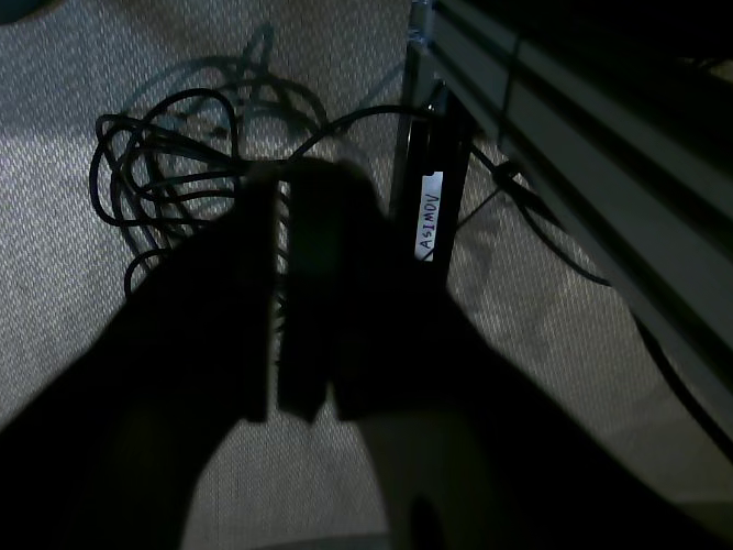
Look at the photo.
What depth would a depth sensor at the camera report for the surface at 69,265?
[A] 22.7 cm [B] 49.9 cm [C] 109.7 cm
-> [B] 49.9 cm
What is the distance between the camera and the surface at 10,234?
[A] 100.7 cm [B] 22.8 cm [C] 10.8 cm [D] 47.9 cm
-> [D] 47.9 cm
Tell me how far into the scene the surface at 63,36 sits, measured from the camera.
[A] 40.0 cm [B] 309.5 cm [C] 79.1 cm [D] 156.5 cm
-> [A] 40.0 cm
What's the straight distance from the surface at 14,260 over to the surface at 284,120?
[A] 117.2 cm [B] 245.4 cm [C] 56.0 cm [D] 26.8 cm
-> [D] 26.8 cm
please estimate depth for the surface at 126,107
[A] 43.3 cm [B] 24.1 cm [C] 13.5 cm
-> [A] 43.3 cm
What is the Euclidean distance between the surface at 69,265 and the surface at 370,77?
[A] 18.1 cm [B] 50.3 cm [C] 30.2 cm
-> [C] 30.2 cm
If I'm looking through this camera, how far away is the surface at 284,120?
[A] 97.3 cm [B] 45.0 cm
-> [B] 45.0 cm
